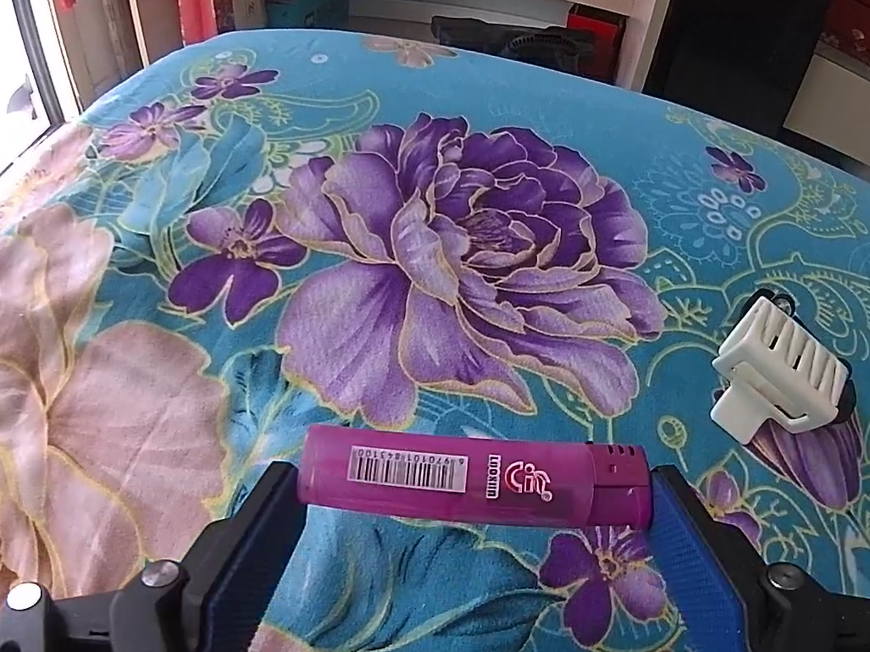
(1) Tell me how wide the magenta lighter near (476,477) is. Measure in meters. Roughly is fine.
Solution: 0.02 meters
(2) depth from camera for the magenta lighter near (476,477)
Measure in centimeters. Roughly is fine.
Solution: 11 centimeters
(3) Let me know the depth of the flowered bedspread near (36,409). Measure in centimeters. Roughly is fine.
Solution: 16 centimeters
